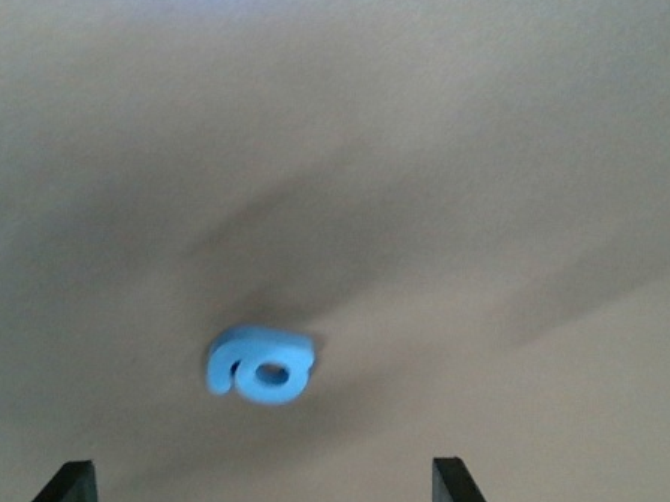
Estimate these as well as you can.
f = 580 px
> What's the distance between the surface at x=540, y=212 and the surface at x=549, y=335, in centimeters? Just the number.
4.7
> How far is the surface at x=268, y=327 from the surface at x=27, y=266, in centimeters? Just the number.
7.7
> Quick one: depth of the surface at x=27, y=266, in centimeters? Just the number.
17.1
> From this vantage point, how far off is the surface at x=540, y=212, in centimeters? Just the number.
18.3
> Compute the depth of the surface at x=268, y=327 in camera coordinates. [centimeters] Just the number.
18.9
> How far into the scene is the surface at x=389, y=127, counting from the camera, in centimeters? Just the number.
16.6
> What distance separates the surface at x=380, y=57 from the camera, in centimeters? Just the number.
15.8
